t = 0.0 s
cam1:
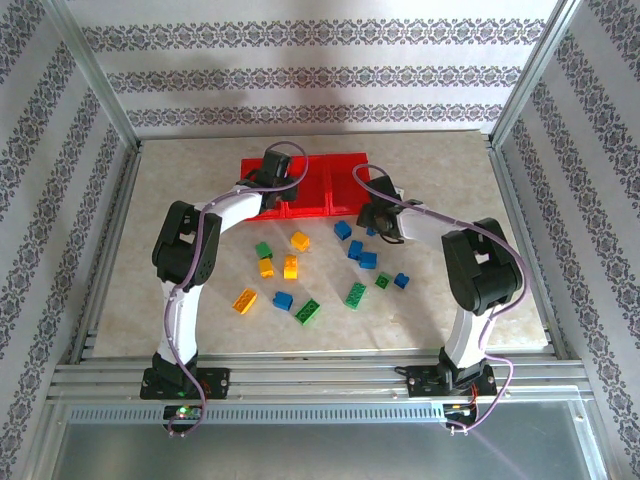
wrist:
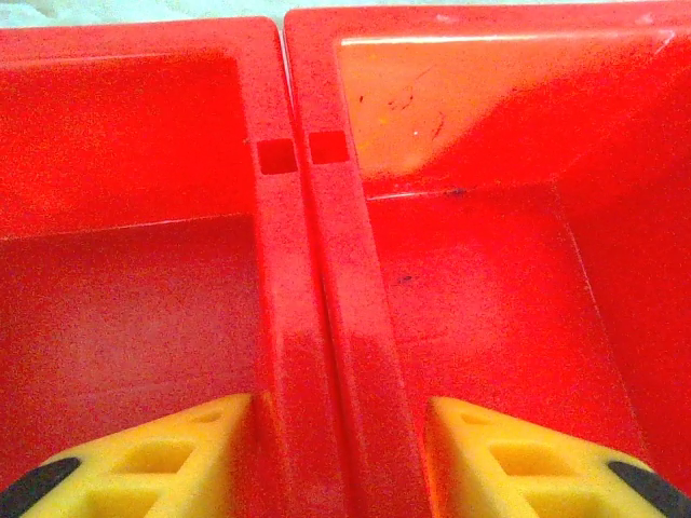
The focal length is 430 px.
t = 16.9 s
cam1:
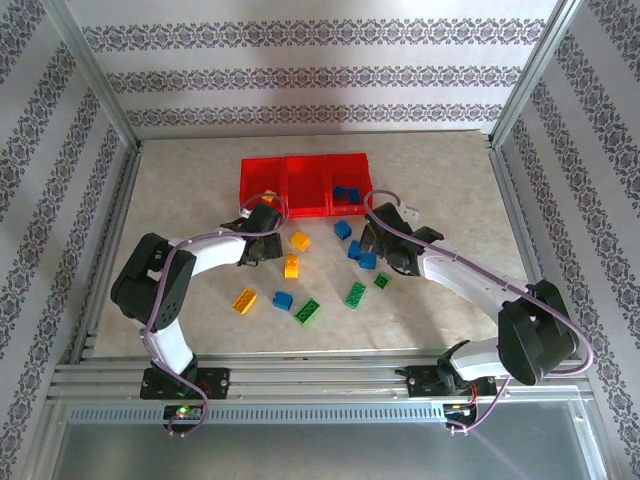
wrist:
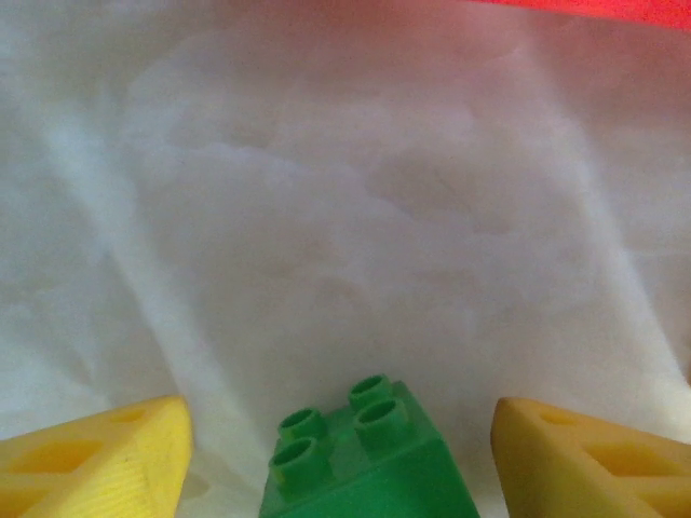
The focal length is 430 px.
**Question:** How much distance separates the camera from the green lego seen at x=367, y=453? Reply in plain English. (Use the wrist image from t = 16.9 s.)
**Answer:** Close to 7.0 centimetres.

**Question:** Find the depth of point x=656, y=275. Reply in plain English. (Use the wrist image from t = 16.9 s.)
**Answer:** Depth: 10.0 centimetres.

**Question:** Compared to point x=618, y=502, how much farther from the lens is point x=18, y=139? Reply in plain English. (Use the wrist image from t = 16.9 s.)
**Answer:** Point x=18, y=139 sits 3.8 centimetres further back.

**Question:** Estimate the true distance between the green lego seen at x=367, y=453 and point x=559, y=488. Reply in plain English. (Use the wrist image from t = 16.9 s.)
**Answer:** 3.1 centimetres or so.

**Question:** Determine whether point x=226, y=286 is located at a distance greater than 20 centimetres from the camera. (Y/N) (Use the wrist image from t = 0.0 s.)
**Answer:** N

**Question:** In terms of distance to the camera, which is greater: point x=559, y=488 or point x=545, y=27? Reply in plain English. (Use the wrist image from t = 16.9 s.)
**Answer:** Point x=545, y=27 is further away.

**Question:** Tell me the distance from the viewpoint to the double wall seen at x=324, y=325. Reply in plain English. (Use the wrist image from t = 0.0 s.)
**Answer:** The depth is 7.1 centimetres.

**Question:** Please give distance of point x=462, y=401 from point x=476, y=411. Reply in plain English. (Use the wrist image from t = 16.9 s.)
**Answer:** That's roughly 0.4 centimetres.

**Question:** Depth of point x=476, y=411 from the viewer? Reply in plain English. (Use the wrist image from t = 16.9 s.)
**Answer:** Somewhere near 9.8 centimetres.

